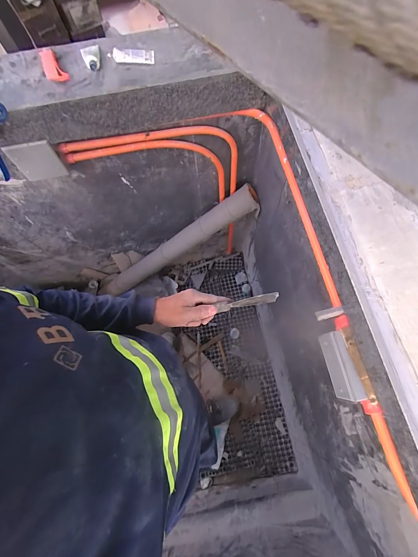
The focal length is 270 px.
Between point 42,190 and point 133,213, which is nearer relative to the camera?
point 42,190

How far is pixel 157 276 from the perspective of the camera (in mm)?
1668

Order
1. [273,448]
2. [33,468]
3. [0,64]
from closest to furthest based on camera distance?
[33,468]
[0,64]
[273,448]

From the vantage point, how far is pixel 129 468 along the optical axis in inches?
8.65

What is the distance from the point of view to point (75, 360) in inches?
10.05

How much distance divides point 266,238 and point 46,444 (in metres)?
1.041

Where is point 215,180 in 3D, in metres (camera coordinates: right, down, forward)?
(0.025, -0.387, 1.063)

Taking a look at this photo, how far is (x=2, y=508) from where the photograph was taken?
0.481 ft

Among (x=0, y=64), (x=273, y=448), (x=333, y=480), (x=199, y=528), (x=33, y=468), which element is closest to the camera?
(x=33, y=468)

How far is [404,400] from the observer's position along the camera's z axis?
1.282ft

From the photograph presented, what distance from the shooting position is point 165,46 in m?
0.685

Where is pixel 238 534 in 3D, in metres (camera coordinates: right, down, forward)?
(0.108, 0.948, 1.001)

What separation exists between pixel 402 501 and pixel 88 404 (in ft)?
1.840

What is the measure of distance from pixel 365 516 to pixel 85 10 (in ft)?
8.169

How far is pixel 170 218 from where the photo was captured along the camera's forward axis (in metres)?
1.240

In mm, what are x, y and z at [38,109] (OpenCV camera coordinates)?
(-379, -374, 600)

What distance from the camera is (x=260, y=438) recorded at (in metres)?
1.355

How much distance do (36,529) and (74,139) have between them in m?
0.809

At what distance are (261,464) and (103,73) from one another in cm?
163.5

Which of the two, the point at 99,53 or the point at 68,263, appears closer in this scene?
the point at 99,53

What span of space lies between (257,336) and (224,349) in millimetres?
201

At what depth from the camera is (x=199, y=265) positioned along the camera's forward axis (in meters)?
1.730

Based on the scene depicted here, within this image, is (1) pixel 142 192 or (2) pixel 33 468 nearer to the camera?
(2) pixel 33 468
